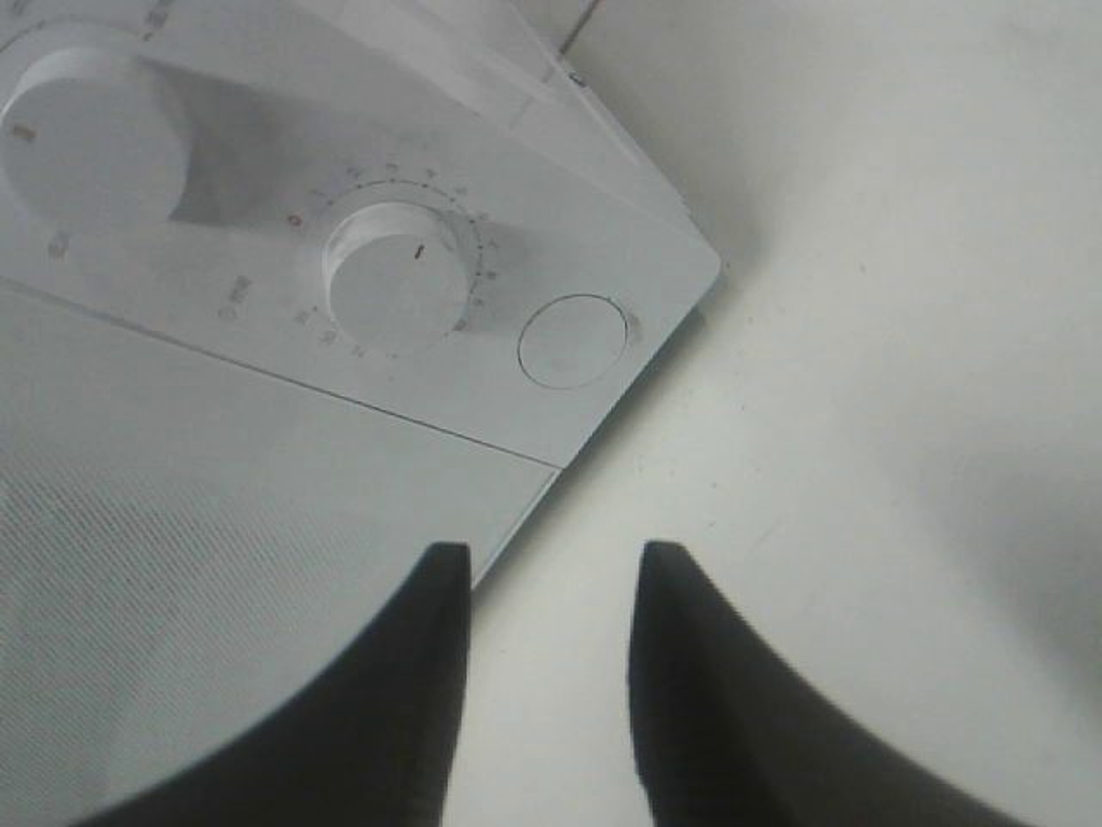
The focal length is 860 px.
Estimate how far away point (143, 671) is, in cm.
29.8
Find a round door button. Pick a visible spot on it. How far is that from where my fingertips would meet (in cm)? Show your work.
Where the fingertips would meet: at (554, 605), depth ≈ 12.0 cm
Round door button: at (577, 338), depth ≈ 26.5 cm
Ahead = object depth - fingertip depth = 26.5 - 12.0 = 14.5 cm
Right of the fingertips ≈ 0.8 cm
Down from the fingertips ≈ -4.5 cm
Total distance = sqrt(ahead^2 + right^2 + down^2) = sqrt(14.5^2 + 0.8^2 + (-4.5)^2) = 15.2 cm
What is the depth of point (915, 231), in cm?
23.3
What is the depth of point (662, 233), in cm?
25.5
